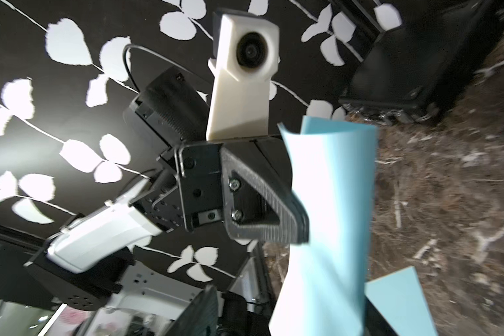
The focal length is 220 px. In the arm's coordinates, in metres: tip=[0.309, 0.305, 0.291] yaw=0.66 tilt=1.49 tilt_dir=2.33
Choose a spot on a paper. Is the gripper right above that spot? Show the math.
Paper: at (395, 294)
Where the gripper would land: below the image
Gap right in the image ~ -0.074 m
Gap up in the image ~ 0.130 m
Image right, in the arm's axes = (cos(yaw), sin(yaw)) = (cos(0.66), sin(0.66)) = (0.790, 0.613)
Image up, in the arm's axes = (-sin(yaw), cos(yaw)) = (-0.613, 0.790)
Move = gap right * image right + gap up * image up = -0.074 * (0.790, 0.613) + 0.130 * (-0.613, 0.790) = (-0.138, 0.057) m
Goal = tip + move = (0.309, 0.305) + (-0.138, 0.057) = (0.171, 0.362) m
Distance to move = sqrt((-0.138)**2 + 0.057**2) = 0.149 m
Lined up (within 0.02 m)? 0.149 >= 0.02, so no
